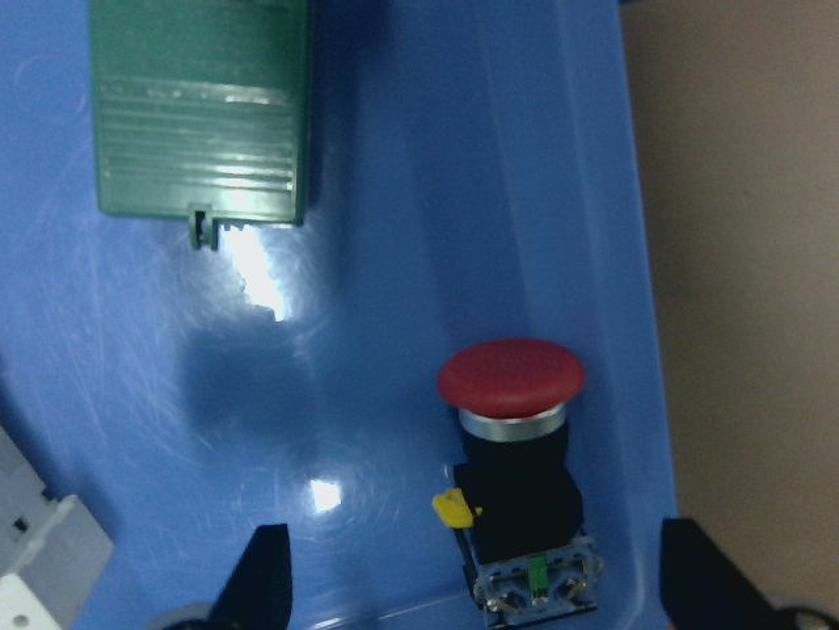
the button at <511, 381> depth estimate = 155 millimeters.
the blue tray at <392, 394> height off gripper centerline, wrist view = Up by 33 millimeters.
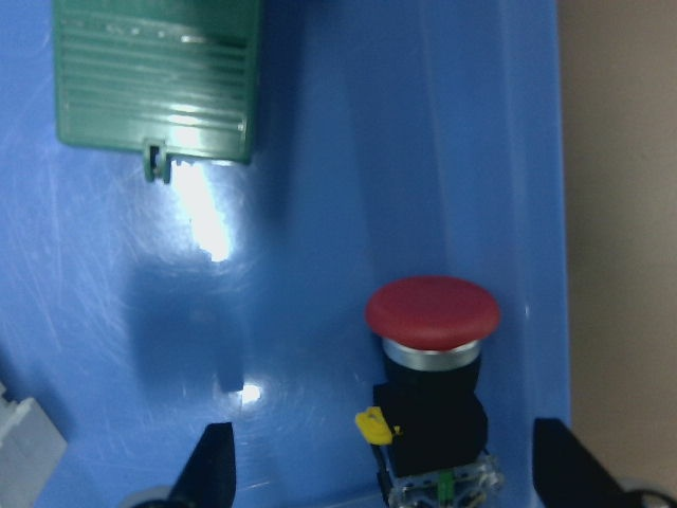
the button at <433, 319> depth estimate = 137 millimeters.
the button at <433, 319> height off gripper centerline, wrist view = Up by 42 millimeters.
